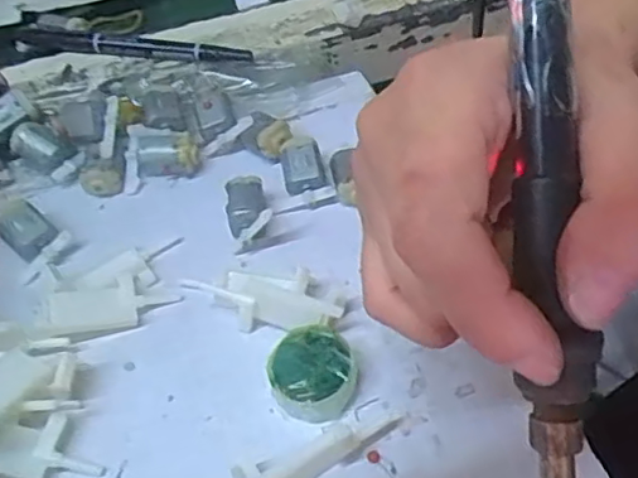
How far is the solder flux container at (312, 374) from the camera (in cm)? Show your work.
Edges: (312, 325), (312, 423)
Real size across the line of sight ≈ 3.8 cm
Size in pixels = 423 − 325 = 98 px
Focal length ≈ 740 px
Depth = focal length × real size ÷ size in pixels = 740 × 3.8 ÷ 98 = 28.7 cm
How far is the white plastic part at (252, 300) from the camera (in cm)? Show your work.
Edges: (180, 281), (344, 310)
Real size across the line of sight ≈ 7.0 cm
Size in pixels = √((344 − 180)² + (310 − 281)²) = 167 px
Depth = focal length × real size ÷ size in pixels = 740 × 7.0 ÷ 167 = 31.0 cm
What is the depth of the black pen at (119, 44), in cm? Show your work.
Edges: (14, 38), (253, 53)
Real size across the line of sight ≈ 13.5 cm
Size in pixels = √((253 − 14)² + (53 − 38)²) = 239 px
Depth = focal length × real size ÷ size in pixels = 740 × 13.5 ÷ 239 = 41.8 cm
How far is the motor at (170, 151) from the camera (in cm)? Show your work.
Edges: (132, 147), (199, 147)
Real size across the line of sight ≈ 3.3 cm
Size in pixels = 199 − 132 = 67 px
Depth = focal length × real size ÷ size in pixels = 740 × 3.3 ÷ 67 = 36.4 cm
